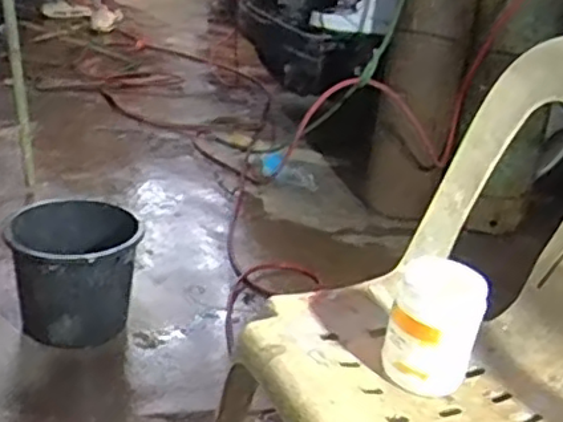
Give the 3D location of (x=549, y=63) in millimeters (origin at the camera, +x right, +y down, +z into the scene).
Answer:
(339, -188, 978)

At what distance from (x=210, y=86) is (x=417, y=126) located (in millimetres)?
1016

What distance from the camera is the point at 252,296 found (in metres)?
1.776

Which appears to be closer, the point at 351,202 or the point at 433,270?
the point at 433,270

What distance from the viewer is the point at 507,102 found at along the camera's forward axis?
0.959 meters

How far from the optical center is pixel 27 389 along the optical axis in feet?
4.593

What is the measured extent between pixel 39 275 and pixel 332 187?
38.70 inches

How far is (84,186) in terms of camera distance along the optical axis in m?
2.329

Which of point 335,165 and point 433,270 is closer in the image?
point 433,270

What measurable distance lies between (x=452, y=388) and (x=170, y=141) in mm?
1856

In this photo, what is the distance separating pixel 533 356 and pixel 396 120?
4.295 feet

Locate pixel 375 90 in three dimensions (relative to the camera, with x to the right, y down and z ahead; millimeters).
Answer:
(248, -318, 2032)

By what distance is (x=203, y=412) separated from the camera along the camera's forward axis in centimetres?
140.0

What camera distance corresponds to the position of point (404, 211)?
2.299 meters

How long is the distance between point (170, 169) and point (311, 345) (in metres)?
1.688

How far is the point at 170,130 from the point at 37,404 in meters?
1.383

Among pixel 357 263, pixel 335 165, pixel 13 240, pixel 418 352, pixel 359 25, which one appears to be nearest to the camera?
pixel 418 352

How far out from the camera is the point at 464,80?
6.668ft

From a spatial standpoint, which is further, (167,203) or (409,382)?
(167,203)

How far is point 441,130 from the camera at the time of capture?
86.54 inches

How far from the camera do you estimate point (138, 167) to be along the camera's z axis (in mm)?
2744

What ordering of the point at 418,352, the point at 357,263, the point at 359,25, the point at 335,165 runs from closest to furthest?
the point at 418,352 → the point at 357,263 → the point at 335,165 → the point at 359,25

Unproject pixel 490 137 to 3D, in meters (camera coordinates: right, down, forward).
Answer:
(0.274, -0.096, 1.008)
